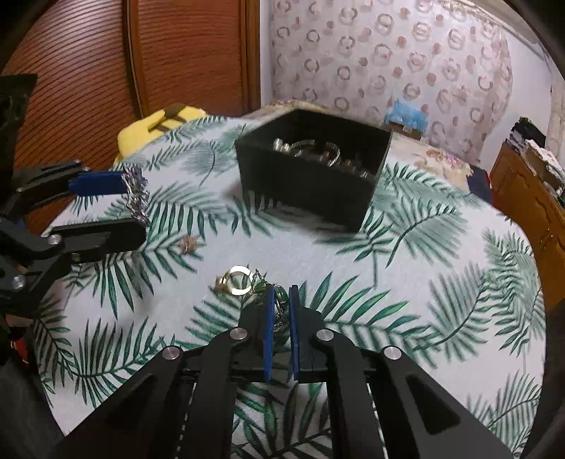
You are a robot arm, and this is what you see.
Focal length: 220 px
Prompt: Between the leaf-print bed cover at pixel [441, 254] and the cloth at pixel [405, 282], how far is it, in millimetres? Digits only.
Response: 57

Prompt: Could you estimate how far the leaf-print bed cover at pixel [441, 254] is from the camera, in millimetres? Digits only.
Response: 163

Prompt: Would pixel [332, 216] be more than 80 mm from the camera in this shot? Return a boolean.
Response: true

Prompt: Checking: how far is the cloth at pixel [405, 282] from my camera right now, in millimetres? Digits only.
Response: 148

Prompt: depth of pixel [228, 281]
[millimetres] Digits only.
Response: 150

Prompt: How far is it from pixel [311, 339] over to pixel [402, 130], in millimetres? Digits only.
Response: 1895

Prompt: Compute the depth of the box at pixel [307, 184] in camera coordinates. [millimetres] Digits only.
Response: 174

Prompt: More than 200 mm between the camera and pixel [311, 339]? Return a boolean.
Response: false

